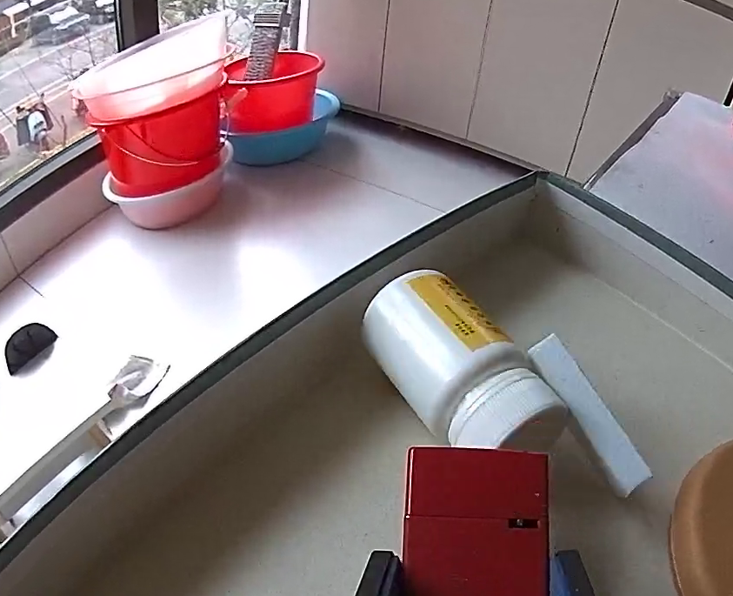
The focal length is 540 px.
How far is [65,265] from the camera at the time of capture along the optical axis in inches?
45.14

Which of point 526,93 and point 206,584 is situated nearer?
point 206,584

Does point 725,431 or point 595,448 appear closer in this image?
point 595,448

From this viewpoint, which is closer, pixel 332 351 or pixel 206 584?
pixel 206 584

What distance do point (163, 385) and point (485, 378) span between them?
32.96 inches

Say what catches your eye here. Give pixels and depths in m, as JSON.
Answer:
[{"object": "shallow white tray", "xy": [661, 249], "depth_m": 0.197}, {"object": "flat red box", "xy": [473, 588], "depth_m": 0.101}, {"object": "grey block", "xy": [590, 413], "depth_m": 0.136}, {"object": "yellow label", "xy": [457, 311], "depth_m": 0.155}]

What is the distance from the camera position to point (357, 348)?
0.602 feet

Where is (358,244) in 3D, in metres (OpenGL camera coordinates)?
(-0.019, 0.115, -1.156)

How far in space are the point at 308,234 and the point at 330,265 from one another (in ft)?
0.413

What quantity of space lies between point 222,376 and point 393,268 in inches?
2.72

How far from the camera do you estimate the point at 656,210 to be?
28.7 cm

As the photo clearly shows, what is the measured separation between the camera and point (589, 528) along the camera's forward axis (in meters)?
0.135

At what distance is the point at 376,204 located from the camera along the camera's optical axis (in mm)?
1276

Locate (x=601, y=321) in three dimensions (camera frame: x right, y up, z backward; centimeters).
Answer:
(9.4, -0.7, -20.3)

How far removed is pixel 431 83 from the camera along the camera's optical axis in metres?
1.363

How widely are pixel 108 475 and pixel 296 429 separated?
62 mm

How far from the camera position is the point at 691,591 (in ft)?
0.352

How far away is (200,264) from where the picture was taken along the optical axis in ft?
3.660
